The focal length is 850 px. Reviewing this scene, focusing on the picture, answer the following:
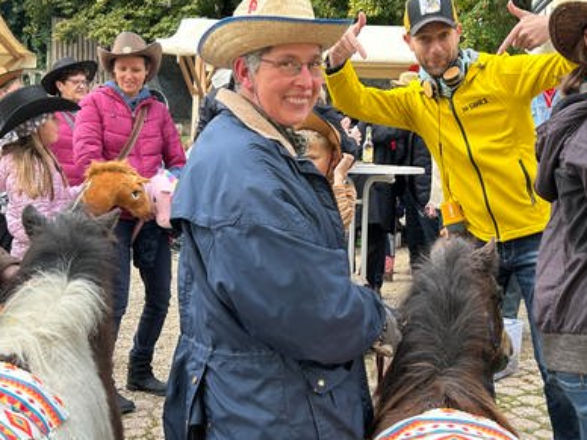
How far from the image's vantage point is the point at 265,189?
2111 millimetres

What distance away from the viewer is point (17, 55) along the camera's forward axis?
1793cm

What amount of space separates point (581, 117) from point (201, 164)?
1053 mm

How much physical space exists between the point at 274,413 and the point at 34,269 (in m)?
1.54

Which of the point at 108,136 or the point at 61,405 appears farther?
the point at 108,136

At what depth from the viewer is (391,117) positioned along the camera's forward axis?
4.53 metres

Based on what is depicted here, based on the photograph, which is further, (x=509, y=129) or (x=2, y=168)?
(x=2, y=168)

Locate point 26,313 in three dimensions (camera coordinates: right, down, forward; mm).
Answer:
(-923, 327, 3075)

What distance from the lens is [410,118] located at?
4.61 meters

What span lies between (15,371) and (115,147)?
3.15 metres

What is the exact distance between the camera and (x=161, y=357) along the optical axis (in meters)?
6.95

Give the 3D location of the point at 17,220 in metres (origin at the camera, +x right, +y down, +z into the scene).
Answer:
(-1.57, 0.00, 5.06)

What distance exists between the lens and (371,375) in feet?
19.3

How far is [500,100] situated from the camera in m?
4.29

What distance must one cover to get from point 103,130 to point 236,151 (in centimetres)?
373

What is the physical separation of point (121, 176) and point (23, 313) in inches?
76.8

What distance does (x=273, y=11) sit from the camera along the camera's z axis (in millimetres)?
2409

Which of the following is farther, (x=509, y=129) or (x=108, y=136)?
(x=108, y=136)

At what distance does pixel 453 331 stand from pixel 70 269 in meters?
1.55

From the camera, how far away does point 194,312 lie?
2.36m

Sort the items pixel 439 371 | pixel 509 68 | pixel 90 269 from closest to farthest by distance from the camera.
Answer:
pixel 439 371
pixel 90 269
pixel 509 68

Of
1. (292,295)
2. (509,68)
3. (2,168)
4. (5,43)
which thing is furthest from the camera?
(5,43)

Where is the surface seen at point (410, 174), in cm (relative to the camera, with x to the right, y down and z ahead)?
(112, -43, 802)
